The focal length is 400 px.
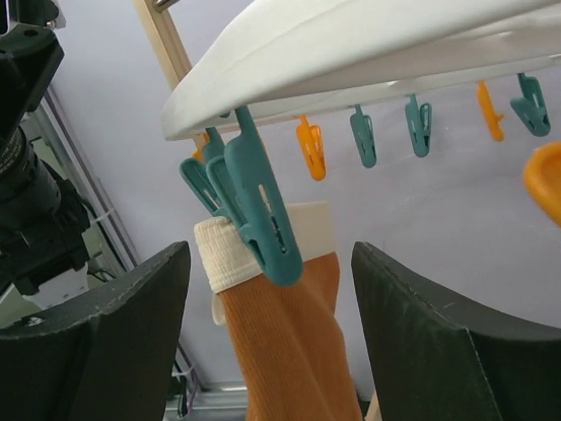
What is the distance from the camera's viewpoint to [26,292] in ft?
1.153

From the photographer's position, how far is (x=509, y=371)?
67 mm

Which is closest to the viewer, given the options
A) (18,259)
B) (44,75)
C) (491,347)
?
(491,347)

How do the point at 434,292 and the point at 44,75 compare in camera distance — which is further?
the point at 44,75

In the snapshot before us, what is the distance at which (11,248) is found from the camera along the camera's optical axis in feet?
1.056

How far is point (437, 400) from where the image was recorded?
0.093 m

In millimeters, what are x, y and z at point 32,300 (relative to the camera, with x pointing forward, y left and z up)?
(362, 232, -85)

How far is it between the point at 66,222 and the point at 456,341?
1.101 ft

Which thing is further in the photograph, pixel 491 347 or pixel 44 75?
pixel 44 75

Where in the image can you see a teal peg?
(257, 208)

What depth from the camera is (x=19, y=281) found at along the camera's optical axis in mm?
342

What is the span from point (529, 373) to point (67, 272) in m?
0.391

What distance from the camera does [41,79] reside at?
211 millimetres

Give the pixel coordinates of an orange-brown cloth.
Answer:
[296, 370]

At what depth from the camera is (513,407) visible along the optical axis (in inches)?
2.60

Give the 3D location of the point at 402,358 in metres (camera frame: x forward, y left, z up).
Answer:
(0.115, -0.035, -0.043)

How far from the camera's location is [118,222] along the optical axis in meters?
0.690
